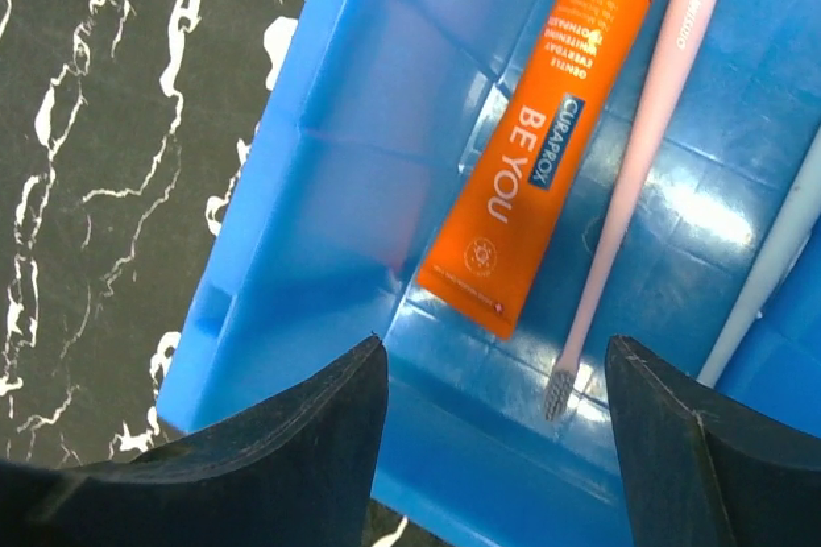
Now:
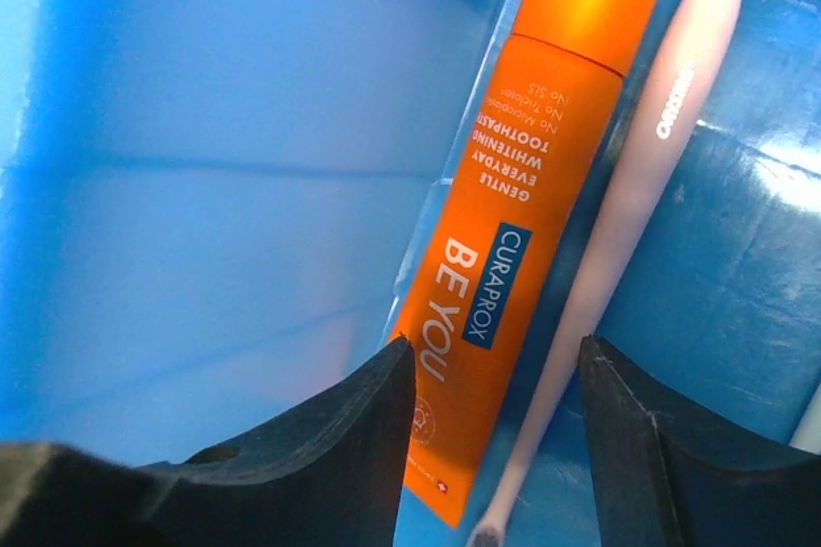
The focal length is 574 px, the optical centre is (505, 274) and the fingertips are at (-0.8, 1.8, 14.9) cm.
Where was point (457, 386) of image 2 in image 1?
[518, 225]
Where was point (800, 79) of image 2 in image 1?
[765, 13]
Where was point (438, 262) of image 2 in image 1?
[513, 125]
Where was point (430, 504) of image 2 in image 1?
[486, 325]
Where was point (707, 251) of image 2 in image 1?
[702, 131]
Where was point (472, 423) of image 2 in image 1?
[528, 253]
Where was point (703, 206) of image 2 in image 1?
[698, 99]
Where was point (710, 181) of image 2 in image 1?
[704, 81]
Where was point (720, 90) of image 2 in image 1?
[713, 18]
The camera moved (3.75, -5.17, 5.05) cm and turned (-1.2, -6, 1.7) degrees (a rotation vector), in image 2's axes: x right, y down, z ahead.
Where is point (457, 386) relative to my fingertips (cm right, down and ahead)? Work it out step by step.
Same point in image 1: (518, 225)
Lens distortion: small
Without the rotation = (518, 225) rotated by (1.2, 6, -1.7) degrees = (577, 211)
Shift in y = 211 - 386 = -175 px
Pixels from centre = 211 - 274 = -63 px
Depth = (focal length · move down - pixels from centre · move ahead) / shift = (574 · (-5.17) - (-63) · 5.05) / (-175) = (-2967.58 - (-318.15)) / (-175) = -2649.43 / (-175) = 15.1 cm
Right of the camera = (x - centre x) · depth / focal length = (457 - 505) · 15.1 / 574 = -1.3 cm
Down from the camera = (y - centre y) · depth / focal length = (386 - 274) · 15.1 / 574 = 2.9 cm
Offset = (right, down, depth) - fingertips = (-1.3, 2.9, 15.1) - (-0.8, 1.8, 14.9) = (-0.5, 1.1, 0.2) cm
Is that point where the fingertips would close? yes
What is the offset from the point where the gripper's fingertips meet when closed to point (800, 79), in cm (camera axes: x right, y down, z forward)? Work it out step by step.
Same point in image 1: (765, 13)
Lens distortion: small
Without the rotation = (765, 13) rotated by (1.2, 6, -1.7) degrees = (836, -26)
Shift in y = -26 - 79 = -105 px
Pixels from centre = -26 - 274 = -300 px
Depth = (focal length · move down - pixels from centre · move ahead) / shift = (574 · (-5.17) - (-300) · 5.05) / (-105) = (-2967.58 - (-1515)) / (-105) = -1452.58 / (-105) = 13.8 cm
Right of the camera = (x - centre x) · depth / focal length = (800 - 505) · 13.8 / 574 = 7.1 cm
Down from the camera = (y - centre y) · depth / focal length = (79 - 274) · 13.8 / 574 = -4.7 cm
Offset = (right, down, depth) - fingertips = (7.1, -4.7, 13.8) - (-0.8, 1.8, 14.9) = (7.9, -6.5, -1.1) cm
Is that point where the fingertips would close? no
